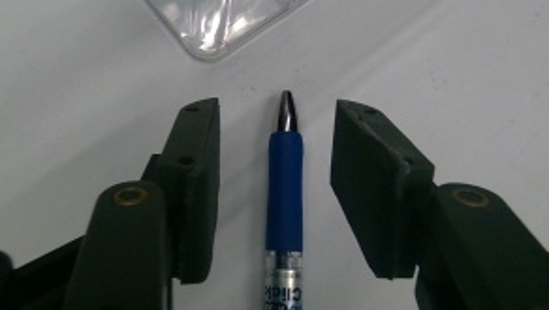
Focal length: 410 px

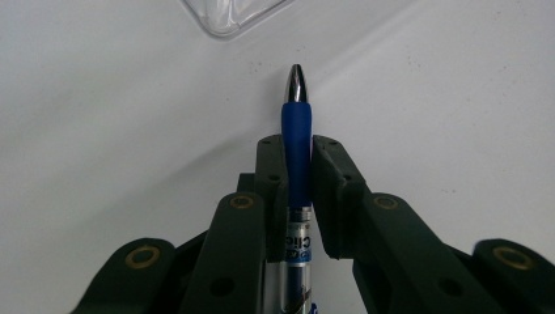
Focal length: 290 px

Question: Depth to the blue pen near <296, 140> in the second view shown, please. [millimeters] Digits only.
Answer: 95

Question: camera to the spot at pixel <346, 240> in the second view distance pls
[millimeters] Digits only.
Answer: 80

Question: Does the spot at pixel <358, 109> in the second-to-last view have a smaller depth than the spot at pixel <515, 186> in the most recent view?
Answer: Yep.

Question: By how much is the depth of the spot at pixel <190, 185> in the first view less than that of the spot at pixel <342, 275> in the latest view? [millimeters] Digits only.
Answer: 38

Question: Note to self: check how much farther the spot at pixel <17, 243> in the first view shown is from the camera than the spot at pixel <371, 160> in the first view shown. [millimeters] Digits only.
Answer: 28

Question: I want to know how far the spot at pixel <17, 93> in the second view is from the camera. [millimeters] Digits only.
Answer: 99

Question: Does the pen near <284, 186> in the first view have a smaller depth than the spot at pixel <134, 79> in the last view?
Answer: Nope.

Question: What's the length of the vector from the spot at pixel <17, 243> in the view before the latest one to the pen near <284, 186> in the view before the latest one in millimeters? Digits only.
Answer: 80

